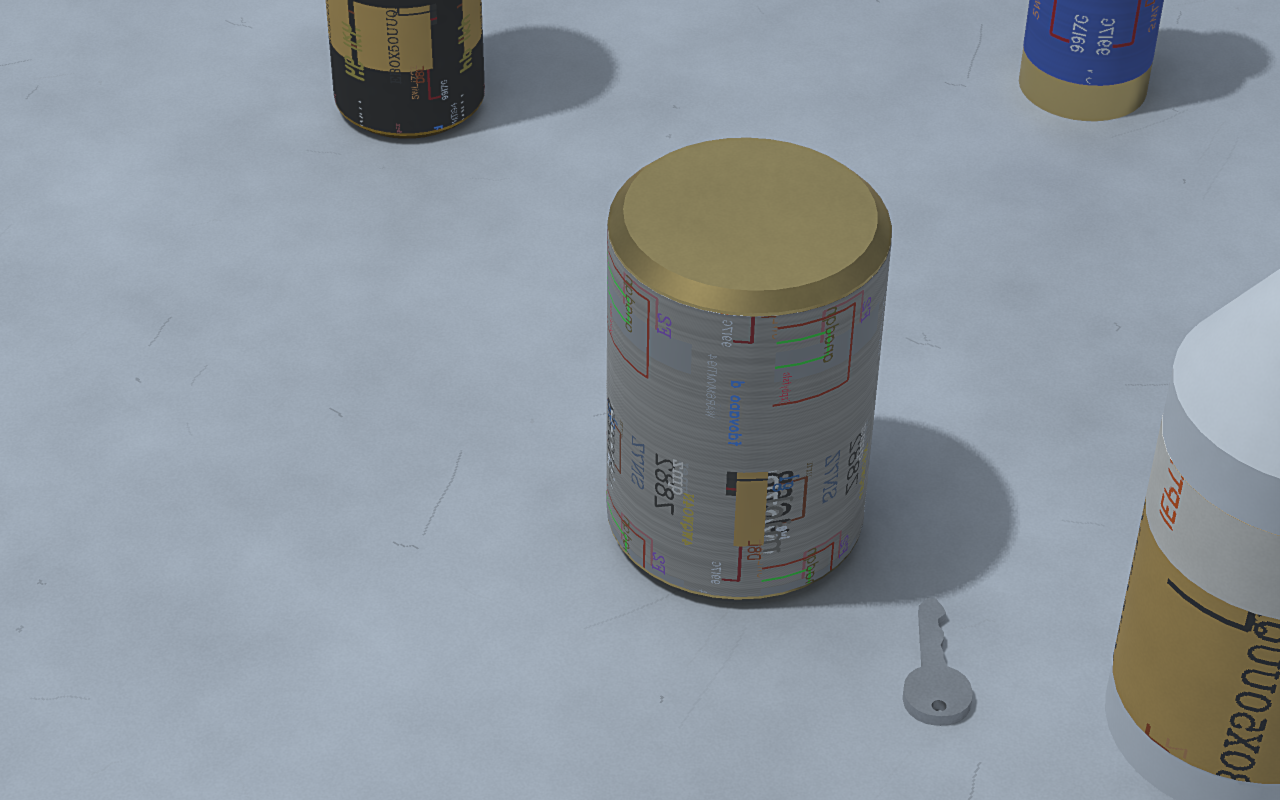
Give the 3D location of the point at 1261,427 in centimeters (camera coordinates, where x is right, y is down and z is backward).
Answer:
(14.0, 0.6, -54.6)

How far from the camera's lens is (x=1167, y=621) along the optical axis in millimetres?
594

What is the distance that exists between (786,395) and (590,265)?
0.179 m

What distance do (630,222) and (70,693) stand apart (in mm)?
196

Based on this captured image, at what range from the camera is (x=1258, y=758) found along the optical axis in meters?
0.602

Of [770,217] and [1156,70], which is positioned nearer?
[770,217]

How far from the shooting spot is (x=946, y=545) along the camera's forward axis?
0.692 m

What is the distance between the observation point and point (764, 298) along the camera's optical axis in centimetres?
60.2

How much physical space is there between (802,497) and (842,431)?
0.021m

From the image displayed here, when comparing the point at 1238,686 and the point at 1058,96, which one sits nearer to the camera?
the point at 1238,686

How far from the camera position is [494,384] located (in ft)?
2.436

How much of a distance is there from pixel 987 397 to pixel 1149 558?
0.498ft

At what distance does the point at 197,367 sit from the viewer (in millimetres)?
747

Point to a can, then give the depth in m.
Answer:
(742, 364), 0.613 m

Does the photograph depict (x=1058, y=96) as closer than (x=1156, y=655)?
No

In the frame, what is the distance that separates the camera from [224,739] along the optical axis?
2.081 ft

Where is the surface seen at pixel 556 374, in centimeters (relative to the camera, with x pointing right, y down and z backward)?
(-2.6, -0.8, -74.6)

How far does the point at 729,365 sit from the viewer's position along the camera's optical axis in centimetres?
61.4
